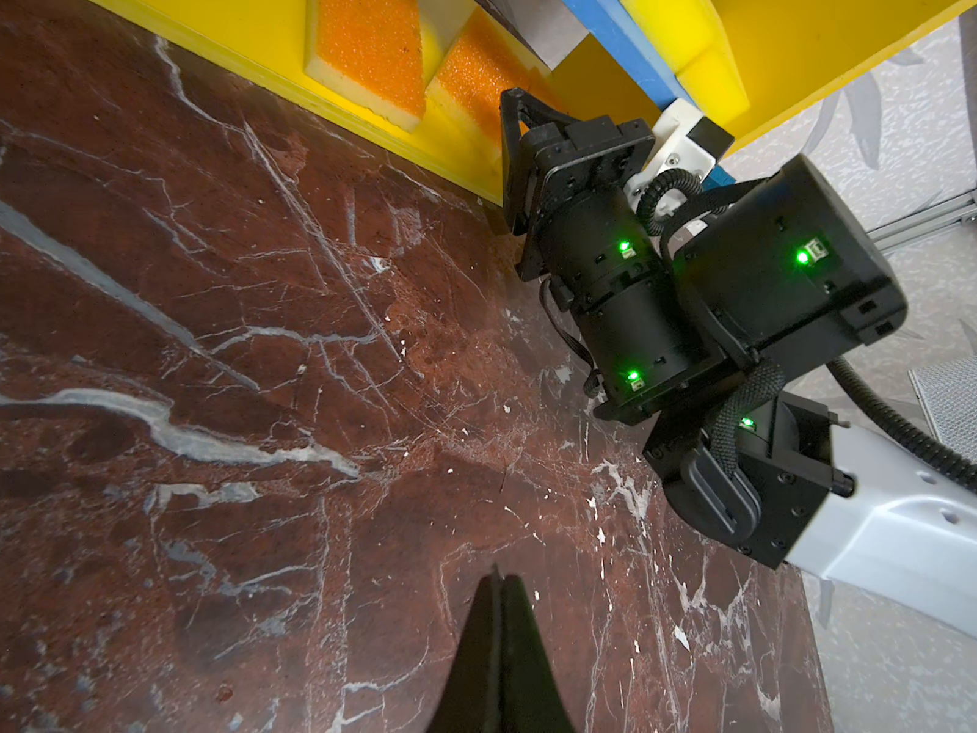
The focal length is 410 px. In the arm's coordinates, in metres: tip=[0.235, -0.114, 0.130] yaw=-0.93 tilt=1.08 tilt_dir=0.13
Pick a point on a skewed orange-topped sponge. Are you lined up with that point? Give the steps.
Skewed orange-topped sponge: pixel (363, 54)
Where the gripper would land if lowered straight down: (301, 582)
Gap right in the image: about -0.024 m (as if seen from straight overhead; perspective puts the point's pixel right of the landing spot)
Gap up in the image: about 0.269 m
Image right, in the arm's axes = (cos(yaw), sin(yaw)) = (cos(-0.93), sin(-0.93)) = (0.598, -0.802)
Image up, in the arm's axes = (-sin(yaw), cos(yaw)) = (0.802, 0.598)
Move = gap right * image right + gap up * image up = -0.024 * (0.598, -0.802) + 0.269 * (0.802, 0.598) = (0.201, 0.180) m
Target = tip + move = (0.235, -0.114) + (0.201, 0.180) = (0.436, 0.066) m
Distance to move = sqrt(0.201^2 + 0.180^2) = 0.270 m
Lined up (within 0.02 m)? 0.270 >= 0.02, so no
